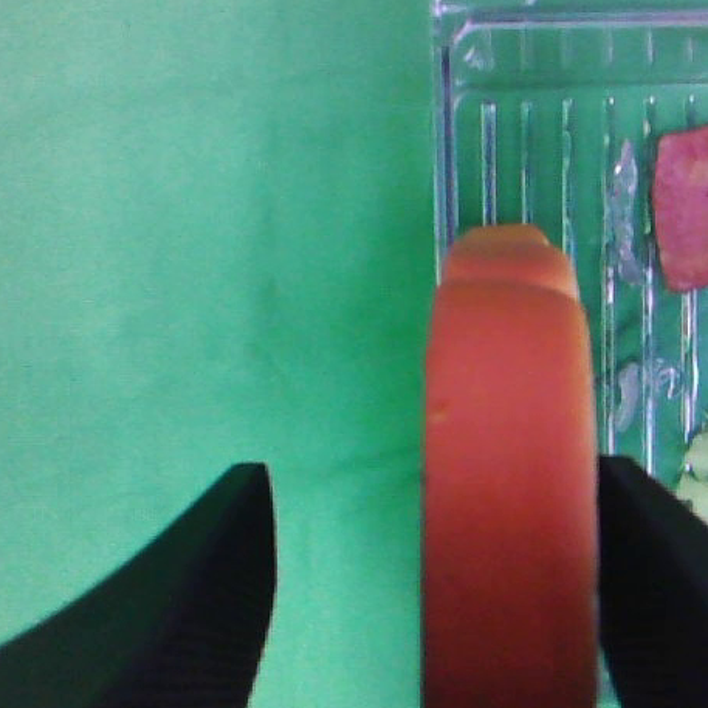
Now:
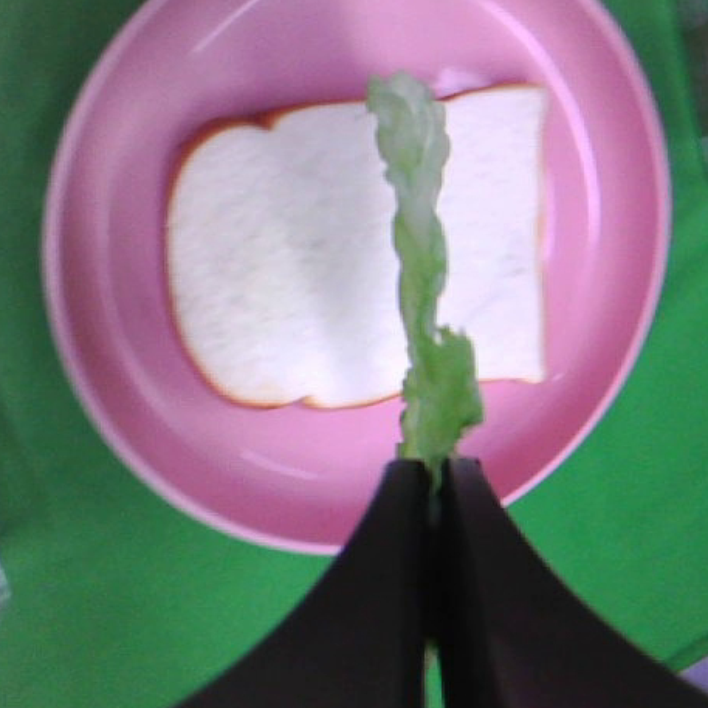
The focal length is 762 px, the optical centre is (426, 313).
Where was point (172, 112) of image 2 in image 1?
out of view
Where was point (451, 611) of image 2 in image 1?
on the gripper
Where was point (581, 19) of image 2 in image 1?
out of view
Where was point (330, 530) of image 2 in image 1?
out of view
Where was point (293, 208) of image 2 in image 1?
out of view
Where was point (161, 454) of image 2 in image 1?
out of view
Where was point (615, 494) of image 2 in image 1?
out of view
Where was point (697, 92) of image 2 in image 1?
out of view
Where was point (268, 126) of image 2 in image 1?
out of view
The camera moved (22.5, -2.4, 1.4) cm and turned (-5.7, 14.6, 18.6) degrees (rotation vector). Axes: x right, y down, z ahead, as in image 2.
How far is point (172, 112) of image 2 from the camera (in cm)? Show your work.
In image 1: out of view, so can't triangulate
Estimated depth ≈ 24.0 cm
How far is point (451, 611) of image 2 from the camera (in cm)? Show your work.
In image 1: it moves with the camera, so can't triangulate
Estimated depth ≈ 9.1 cm
